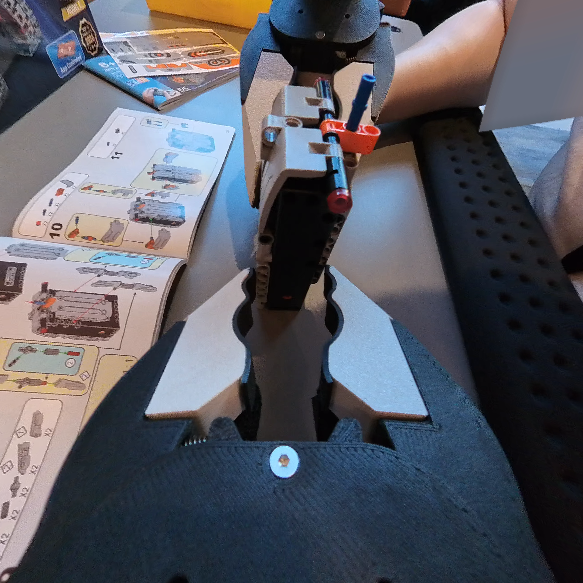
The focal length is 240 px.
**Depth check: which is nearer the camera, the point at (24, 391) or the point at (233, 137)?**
point at (24, 391)

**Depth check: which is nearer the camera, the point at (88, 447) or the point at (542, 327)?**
point at (88, 447)

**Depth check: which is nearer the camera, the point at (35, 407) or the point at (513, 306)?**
point at (35, 407)

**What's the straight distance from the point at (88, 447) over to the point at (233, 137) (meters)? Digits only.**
0.30

